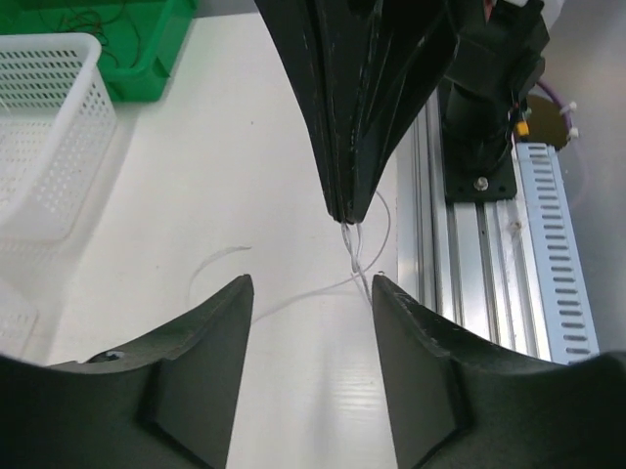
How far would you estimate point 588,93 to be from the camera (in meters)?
0.435

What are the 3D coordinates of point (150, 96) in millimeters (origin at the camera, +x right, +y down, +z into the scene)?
(-224, -196, 519)

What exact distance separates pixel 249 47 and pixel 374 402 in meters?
0.493

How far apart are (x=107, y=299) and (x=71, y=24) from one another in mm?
521

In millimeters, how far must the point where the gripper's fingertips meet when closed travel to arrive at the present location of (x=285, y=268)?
248

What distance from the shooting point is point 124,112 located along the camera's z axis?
529mm

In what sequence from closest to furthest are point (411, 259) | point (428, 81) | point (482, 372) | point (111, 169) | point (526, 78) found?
point (482, 372)
point (428, 81)
point (526, 78)
point (411, 259)
point (111, 169)

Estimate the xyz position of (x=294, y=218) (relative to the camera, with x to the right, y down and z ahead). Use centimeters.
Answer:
(-2.2, -2.4, 41.9)

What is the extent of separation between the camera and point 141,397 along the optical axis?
59 mm

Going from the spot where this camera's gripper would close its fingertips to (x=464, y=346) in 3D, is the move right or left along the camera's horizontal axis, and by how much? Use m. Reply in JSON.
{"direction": "right", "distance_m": 0.033}

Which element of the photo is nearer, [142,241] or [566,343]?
[566,343]

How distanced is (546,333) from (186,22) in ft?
2.036

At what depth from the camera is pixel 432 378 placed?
0.250 feet

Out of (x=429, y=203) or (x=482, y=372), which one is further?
(x=429, y=203)

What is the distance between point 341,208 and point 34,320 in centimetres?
40.9

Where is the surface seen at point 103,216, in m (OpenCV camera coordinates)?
(-0.254, -0.029, 0.457)

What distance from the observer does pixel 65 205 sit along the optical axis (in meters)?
0.420

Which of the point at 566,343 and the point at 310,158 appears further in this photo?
the point at 310,158

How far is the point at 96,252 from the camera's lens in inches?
17.18

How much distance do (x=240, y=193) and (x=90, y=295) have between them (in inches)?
7.74

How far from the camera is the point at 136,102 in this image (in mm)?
533

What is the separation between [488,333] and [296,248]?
0.655 ft

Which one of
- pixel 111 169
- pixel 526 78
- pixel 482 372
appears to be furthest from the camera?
pixel 111 169

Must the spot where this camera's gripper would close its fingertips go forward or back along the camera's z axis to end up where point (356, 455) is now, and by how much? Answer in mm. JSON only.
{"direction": "forward", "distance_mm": 165}

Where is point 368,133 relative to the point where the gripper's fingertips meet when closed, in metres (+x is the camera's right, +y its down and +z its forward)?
(0.020, -0.054, -0.016)

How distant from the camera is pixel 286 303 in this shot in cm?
37.9

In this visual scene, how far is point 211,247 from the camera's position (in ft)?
1.370
